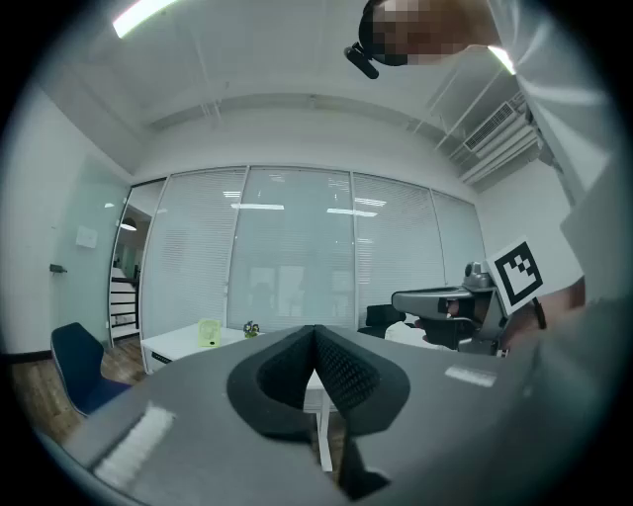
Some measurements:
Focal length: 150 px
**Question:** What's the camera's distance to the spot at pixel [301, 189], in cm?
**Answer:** 138.6cm

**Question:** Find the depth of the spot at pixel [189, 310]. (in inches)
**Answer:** 40.5in

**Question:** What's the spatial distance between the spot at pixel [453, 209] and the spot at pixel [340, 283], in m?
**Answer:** 1.958m

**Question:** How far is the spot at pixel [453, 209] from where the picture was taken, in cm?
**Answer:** 161.6cm

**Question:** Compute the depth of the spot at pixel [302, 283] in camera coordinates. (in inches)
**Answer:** 47.2in

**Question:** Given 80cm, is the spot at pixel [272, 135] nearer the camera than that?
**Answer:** no

